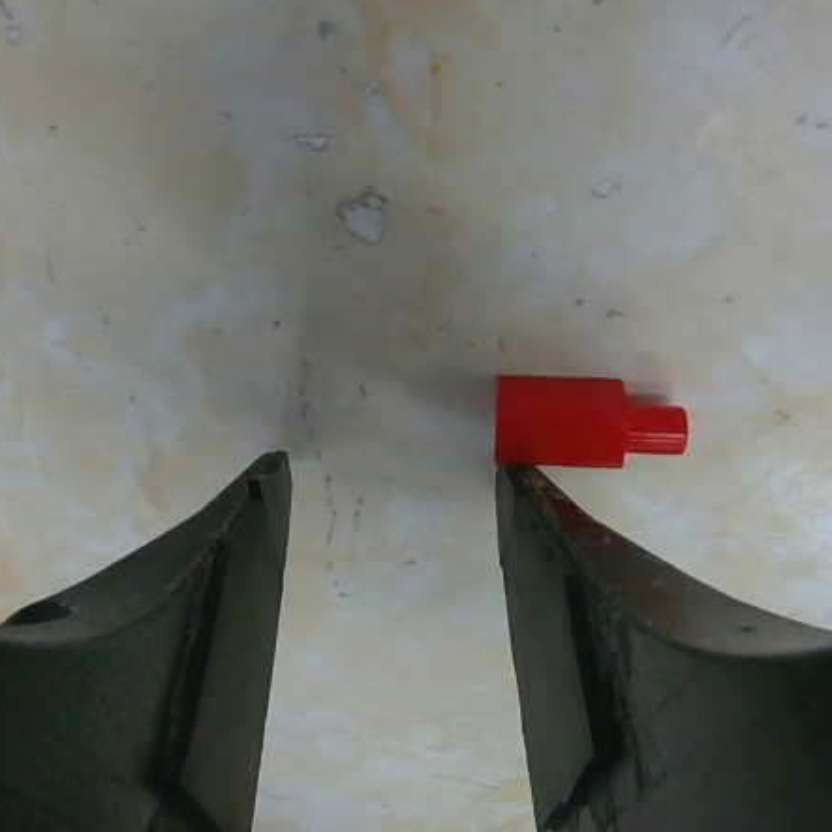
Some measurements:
Input: Before grasping the short red cap, should you move the gripper right?
a) Yes b) No
Output: a) Yes
